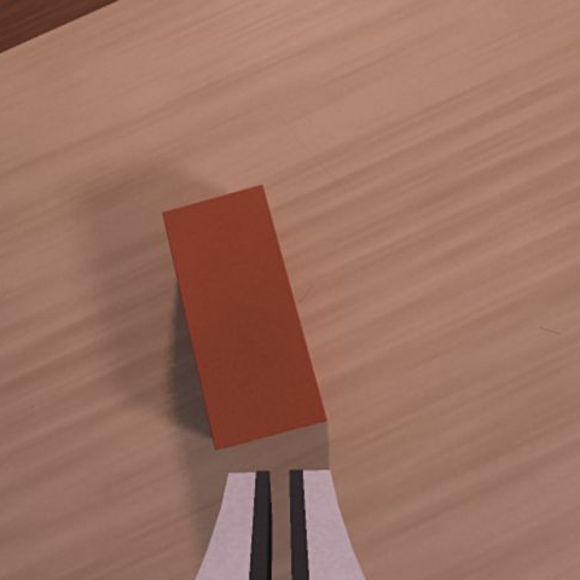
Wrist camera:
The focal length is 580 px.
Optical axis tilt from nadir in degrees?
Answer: 14
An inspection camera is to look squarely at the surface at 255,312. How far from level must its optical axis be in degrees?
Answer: 90
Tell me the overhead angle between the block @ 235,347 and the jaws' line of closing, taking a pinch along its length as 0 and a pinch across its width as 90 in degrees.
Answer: 77
